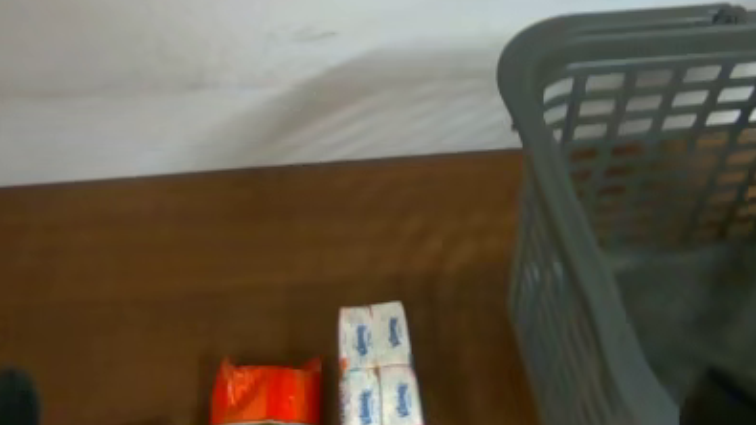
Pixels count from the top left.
> Scanning this image right to left, as in Arabic, would you reach the orange pack after or before the centre?
after
> To move the orange pack to the centre of the picture, should it be slid right or left?
right
